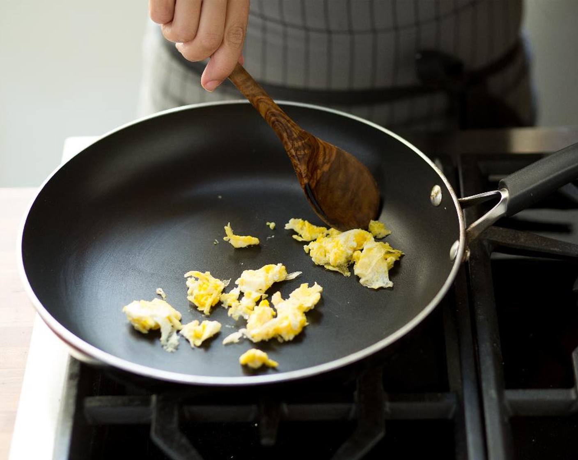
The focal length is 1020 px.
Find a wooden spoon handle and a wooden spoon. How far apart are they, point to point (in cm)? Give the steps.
Wooden spoon handle: at (269, 111), depth ≈ 68.9 cm
Wooden spoon: at (318, 164), depth ≈ 70.1 cm
Offset across the image ≈ 4.8 cm
Depth offset = 70.1 − 68.9 = 1.2 cm
Straight-line distance = √(offset across the image² + depth offset²) = √(4.8² + 1.2²) = 4.9 cm
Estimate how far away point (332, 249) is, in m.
0.692
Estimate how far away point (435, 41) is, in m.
0.821
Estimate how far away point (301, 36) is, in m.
0.814
